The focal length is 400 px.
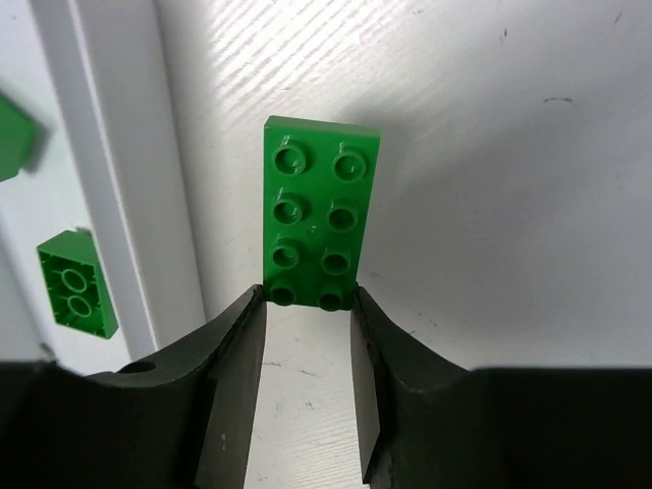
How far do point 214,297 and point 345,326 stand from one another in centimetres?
7.1

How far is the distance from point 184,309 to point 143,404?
0.499 ft

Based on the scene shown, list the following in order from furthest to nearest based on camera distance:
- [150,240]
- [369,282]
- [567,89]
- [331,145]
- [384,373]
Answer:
[369,282], [150,240], [567,89], [331,145], [384,373]

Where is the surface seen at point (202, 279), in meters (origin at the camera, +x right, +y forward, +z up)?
(-0.065, 0.208, -0.015)

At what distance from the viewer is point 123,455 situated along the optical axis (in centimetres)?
5.0

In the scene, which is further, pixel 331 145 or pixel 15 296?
pixel 15 296

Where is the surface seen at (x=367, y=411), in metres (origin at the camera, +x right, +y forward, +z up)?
(0.009, 0.090, -0.036)

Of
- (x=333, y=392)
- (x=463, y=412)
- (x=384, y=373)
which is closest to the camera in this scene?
(x=463, y=412)

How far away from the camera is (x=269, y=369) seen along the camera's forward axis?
0.760 ft

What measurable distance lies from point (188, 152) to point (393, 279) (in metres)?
0.108

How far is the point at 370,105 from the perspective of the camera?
15.0 centimetres

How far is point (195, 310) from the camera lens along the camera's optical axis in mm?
203

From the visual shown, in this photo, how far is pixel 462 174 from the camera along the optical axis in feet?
0.508

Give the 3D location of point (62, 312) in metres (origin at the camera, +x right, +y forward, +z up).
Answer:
(-0.136, 0.204, -0.032)

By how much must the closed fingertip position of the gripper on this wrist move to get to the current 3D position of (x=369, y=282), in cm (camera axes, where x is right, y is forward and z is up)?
(2.6, 3.8, 0.1)

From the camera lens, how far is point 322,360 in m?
0.219

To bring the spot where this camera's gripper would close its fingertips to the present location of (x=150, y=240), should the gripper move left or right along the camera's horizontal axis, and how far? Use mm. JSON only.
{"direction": "left", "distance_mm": 64}

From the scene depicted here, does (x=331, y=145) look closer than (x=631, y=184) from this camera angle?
Yes

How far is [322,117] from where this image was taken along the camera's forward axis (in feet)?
0.510

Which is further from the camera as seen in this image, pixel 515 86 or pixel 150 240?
pixel 150 240

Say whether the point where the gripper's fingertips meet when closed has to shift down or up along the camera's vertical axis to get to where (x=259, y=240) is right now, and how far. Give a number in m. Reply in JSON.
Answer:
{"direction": "up", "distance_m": 0.021}

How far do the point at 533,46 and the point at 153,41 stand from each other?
0.438 feet

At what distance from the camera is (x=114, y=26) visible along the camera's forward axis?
4.98 inches

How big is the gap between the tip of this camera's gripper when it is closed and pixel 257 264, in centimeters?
5.5

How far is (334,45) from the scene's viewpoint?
5.60 inches

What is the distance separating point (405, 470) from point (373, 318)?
5.0 cm

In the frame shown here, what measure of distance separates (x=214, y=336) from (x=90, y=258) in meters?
0.122
